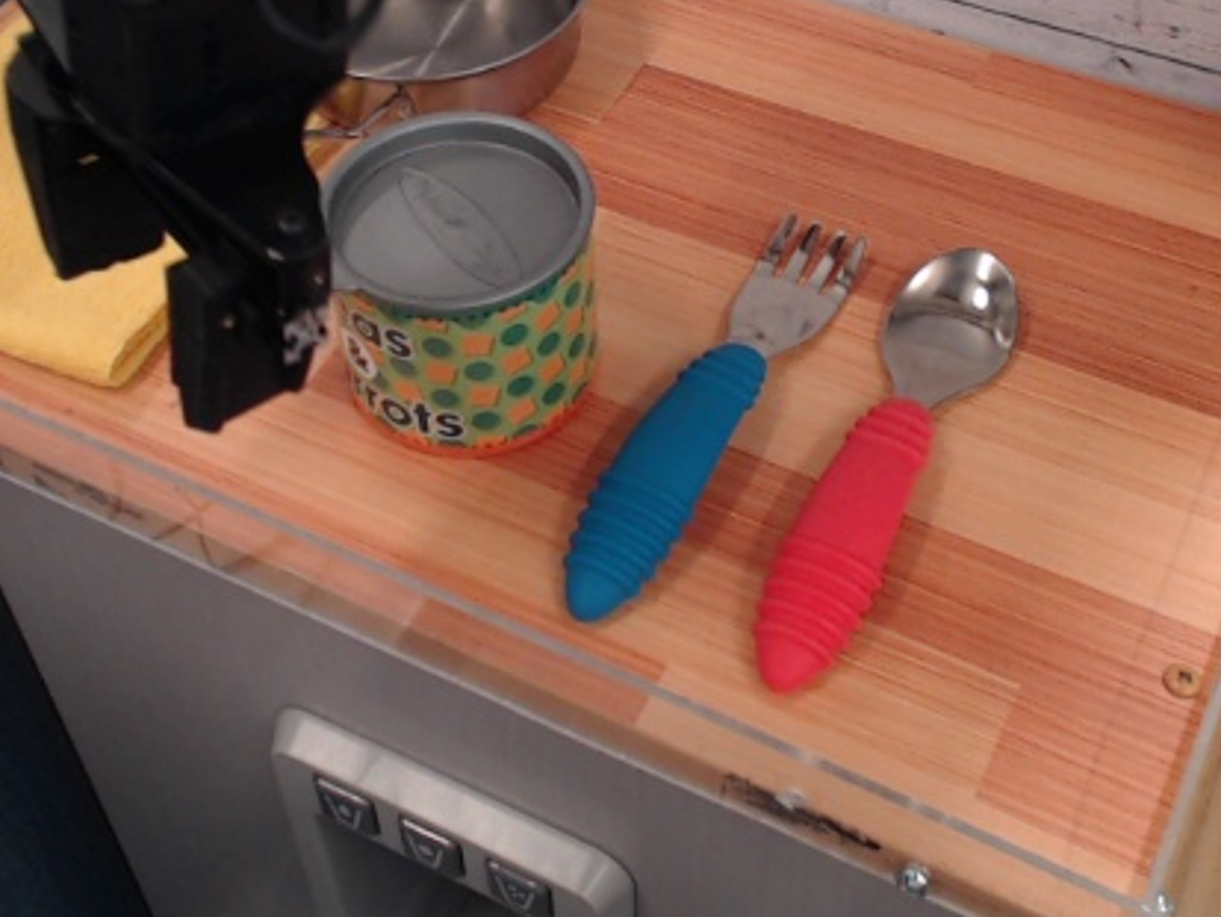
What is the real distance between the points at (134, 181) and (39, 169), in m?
0.03
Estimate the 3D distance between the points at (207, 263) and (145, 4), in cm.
5.0
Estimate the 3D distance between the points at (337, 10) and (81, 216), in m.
0.09
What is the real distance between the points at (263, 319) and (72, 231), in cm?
7.6
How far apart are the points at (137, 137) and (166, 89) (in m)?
0.01
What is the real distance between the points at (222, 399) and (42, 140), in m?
0.07
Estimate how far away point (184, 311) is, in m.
0.34
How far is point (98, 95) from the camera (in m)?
0.34
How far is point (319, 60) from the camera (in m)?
0.35
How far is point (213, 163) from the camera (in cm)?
32.9
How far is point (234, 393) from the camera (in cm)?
36.3
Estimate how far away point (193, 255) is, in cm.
33.2
